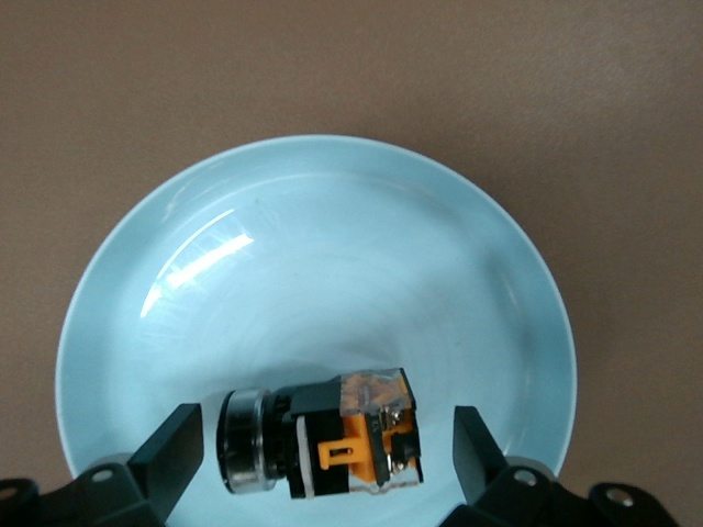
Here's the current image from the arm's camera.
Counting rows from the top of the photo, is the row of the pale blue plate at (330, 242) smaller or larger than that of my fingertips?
smaller
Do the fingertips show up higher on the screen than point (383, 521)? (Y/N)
Y
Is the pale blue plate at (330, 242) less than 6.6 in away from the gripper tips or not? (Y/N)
Y
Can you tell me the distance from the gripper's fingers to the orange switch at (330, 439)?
about 1.1 in
